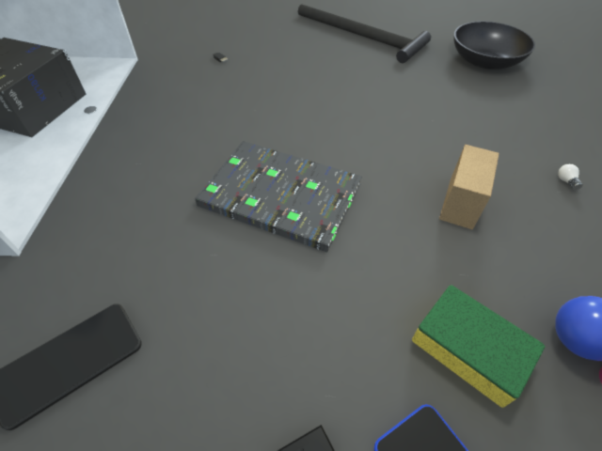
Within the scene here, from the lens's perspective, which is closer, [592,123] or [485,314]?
[485,314]

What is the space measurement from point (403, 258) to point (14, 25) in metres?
0.881

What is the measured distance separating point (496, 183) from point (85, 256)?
0.601 m

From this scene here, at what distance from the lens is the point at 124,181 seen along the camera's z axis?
23.81 inches

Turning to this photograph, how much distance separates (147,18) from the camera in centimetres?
96.3

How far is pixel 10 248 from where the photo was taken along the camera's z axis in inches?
19.85

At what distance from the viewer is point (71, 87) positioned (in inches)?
27.91

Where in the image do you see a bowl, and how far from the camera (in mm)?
[492, 44], 859 mm

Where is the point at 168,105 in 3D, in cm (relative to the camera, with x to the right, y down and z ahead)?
(-24.7, -22.4, 73.2)

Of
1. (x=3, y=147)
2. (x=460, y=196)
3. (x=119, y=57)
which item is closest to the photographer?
(x=460, y=196)

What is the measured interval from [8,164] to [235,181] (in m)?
0.368

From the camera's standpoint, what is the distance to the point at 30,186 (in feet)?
1.934

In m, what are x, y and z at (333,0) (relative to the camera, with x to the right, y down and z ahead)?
(0.085, -0.592, 1.030)

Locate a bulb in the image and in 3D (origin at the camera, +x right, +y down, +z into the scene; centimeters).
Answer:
[570,176], at (40.3, -7.4, 58.6)

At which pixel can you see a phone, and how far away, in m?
(65, 365), 0.419 m

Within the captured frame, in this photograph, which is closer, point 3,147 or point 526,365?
point 526,365

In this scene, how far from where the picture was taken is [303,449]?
36.4 centimetres

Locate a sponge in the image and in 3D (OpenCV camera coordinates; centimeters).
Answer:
(479, 346), at (18.3, 12.4, 40.2)

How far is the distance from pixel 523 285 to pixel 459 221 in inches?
4.45

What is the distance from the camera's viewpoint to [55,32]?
2.602ft

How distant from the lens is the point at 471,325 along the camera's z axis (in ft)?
1.366
